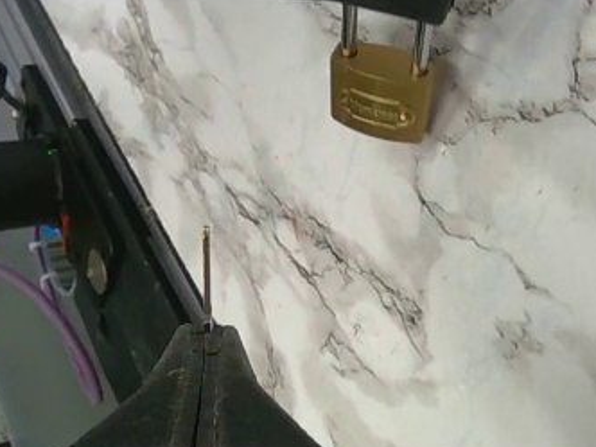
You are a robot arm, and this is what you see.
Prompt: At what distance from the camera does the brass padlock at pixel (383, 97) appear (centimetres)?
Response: 21.1 centimetres

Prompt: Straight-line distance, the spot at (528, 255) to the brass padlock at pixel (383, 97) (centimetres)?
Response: 6.1 centimetres

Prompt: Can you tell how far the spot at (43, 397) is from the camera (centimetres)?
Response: 65.4 centimetres

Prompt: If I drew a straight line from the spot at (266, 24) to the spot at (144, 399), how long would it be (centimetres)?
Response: 21.1 centimetres

